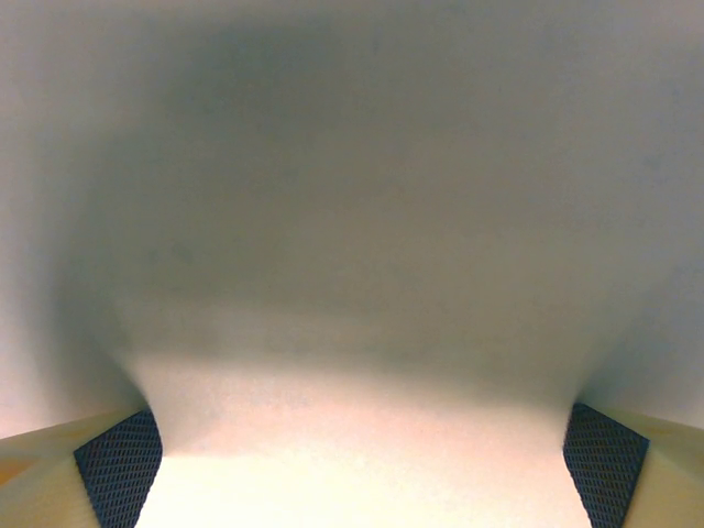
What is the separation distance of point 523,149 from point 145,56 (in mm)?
61

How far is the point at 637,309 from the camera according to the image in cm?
8.2

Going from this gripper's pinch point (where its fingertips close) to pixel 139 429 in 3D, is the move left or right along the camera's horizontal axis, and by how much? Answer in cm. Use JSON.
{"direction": "left", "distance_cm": 4.5}

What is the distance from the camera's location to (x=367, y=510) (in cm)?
10.1

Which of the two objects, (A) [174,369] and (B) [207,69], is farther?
(A) [174,369]

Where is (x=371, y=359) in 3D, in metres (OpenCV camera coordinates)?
(0.003, 0.018, 0.085)

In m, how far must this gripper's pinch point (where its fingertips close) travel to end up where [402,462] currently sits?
0.013

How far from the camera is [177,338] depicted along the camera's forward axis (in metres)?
0.083

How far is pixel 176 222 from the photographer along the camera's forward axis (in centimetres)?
7.4

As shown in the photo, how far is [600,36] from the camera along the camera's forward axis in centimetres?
6.4

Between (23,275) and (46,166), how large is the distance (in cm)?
2.2

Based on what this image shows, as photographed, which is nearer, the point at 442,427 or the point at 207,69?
the point at 207,69

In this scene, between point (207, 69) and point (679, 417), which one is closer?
point (207, 69)

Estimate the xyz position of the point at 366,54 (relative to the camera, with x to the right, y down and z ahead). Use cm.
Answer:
(0.2, -3.2, 6.5)

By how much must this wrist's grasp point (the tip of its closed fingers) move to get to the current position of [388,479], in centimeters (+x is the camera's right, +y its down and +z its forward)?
(0.7, 1.3, 0.5)

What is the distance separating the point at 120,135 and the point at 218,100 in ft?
0.057

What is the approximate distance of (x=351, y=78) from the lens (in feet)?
0.216

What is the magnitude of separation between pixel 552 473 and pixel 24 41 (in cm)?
12.9

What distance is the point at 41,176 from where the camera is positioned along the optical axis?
71 millimetres

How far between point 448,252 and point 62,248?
0.069 metres

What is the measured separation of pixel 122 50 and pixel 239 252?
1.40 inches

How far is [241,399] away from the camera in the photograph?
0.291 ft

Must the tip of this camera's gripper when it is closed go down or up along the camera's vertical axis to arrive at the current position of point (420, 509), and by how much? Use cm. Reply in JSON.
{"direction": "down", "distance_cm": 2.3}

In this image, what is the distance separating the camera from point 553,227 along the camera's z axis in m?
0.075

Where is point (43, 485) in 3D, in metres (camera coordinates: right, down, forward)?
(-0.045, 0.031, 0.061)
